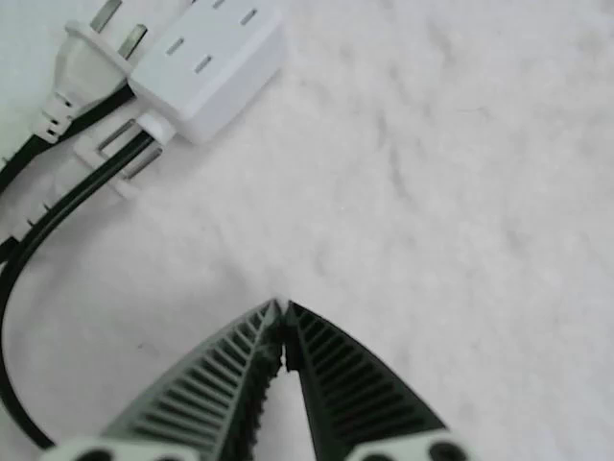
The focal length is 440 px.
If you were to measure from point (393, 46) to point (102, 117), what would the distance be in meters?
0.106

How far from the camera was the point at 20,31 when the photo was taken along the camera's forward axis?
162 mm

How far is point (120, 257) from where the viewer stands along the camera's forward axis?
154mm

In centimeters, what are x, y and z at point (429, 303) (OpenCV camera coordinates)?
(4.4, 2.7, 14.7)

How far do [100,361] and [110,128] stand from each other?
0.082m

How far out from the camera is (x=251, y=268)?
151 mm

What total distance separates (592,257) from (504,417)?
6.0cm

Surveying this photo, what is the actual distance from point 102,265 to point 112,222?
1.6 cm

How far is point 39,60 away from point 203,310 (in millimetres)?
109

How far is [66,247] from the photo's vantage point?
155mm

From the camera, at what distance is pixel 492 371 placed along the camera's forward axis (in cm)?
14.4

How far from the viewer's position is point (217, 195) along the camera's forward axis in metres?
0.154

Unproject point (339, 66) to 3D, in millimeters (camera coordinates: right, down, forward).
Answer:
(15, -56, 154)

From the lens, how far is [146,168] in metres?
0.156

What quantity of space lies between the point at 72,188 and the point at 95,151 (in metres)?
0.015

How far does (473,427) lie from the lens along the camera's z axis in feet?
0.465

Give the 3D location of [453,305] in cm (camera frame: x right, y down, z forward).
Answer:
(5.2, 2.7, 14.6)

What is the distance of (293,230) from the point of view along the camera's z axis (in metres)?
0.152
